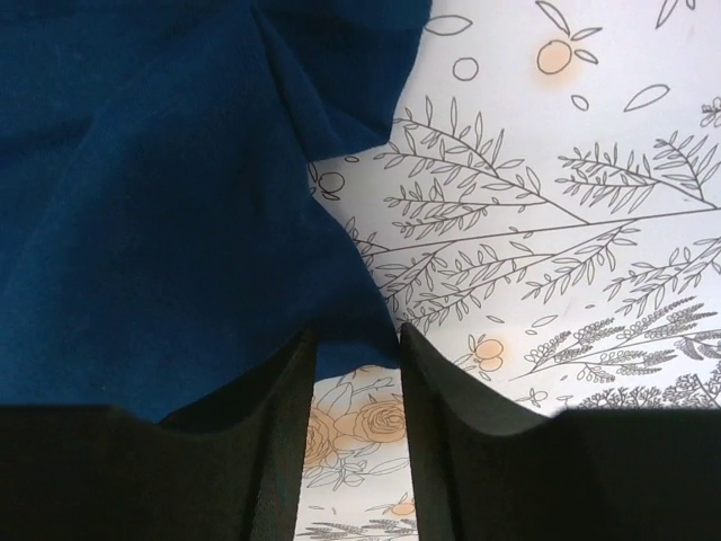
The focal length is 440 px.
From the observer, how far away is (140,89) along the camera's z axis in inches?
4.23

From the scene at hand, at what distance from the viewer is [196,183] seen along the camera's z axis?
12.2cm

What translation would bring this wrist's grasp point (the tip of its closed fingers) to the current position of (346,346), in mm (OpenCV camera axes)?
(-4, 6, 5)

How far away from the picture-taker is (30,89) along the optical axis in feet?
0.35

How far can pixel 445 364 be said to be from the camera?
105 millimetres

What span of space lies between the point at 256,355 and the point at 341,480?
3.36 inches

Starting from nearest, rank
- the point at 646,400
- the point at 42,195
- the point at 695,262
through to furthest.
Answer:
the point at 42,195 → the point at 695,262 → the point at 646,400

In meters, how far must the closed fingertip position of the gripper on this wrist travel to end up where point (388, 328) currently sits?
0.01

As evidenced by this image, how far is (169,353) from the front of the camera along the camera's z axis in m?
0.15

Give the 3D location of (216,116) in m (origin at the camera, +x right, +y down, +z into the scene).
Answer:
(-0.036, -0.040, 0.112)

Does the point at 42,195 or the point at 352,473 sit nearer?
the point at 42,195

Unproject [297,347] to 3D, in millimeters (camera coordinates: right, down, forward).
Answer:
(-17, 19, 118)

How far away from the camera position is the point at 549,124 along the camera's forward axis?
11.9 cm

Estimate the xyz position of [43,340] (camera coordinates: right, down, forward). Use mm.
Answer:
(-106, 22, 146)

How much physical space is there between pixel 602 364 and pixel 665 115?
9.4 centimetres

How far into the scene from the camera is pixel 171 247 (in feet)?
0.43

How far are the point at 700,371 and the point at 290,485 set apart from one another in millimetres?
170

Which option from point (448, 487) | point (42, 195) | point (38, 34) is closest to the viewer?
point (448, 487)

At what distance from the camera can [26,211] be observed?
0.13m

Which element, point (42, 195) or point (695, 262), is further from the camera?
point (695, 262)

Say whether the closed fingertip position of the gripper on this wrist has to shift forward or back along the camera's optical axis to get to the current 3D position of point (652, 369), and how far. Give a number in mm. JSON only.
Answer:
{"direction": "forward", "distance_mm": 24}

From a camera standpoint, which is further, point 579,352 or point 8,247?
point 579,352

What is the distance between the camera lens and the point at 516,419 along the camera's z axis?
0.07 metres

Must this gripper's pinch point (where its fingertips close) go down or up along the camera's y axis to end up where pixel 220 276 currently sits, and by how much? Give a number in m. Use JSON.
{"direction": "up", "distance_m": 0.019}

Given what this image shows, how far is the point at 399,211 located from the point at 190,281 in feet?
0.23

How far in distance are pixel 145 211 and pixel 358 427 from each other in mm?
115

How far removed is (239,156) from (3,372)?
0.12 meters
